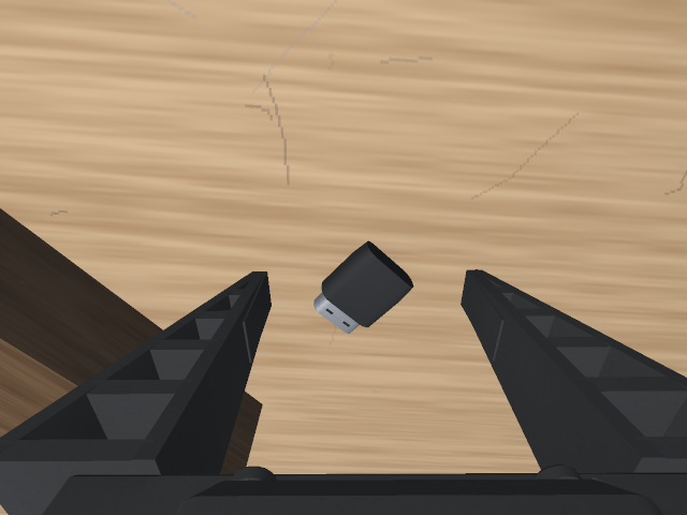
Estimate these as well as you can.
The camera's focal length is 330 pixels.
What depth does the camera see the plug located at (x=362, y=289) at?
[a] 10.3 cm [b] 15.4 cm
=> a
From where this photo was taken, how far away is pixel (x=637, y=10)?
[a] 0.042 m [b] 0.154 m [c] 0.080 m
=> c
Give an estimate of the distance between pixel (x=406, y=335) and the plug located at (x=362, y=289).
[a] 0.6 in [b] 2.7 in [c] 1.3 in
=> c
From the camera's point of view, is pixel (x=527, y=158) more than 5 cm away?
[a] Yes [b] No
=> a
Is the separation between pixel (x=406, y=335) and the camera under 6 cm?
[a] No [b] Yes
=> a
